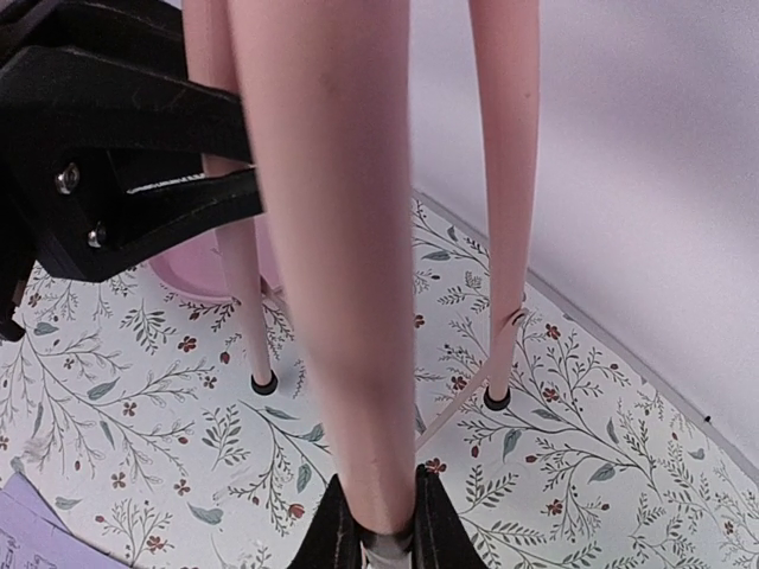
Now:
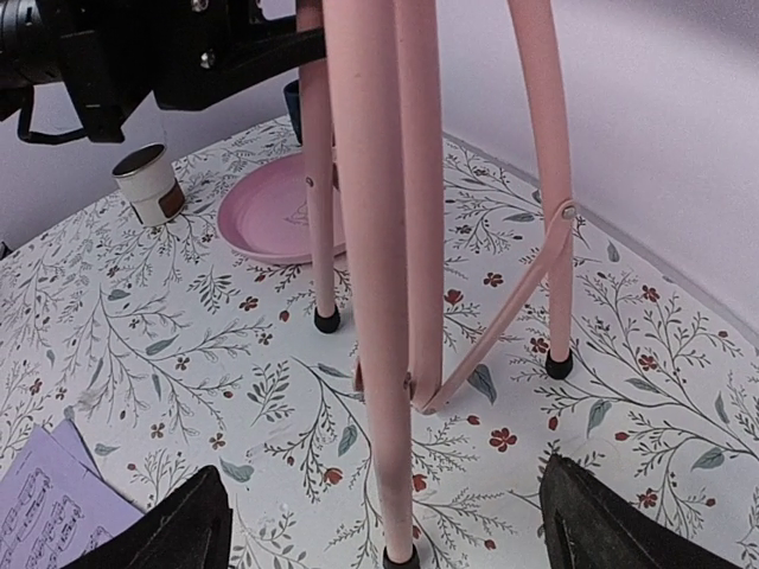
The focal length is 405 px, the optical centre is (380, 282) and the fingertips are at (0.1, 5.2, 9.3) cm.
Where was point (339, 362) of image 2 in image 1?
[284, 404]
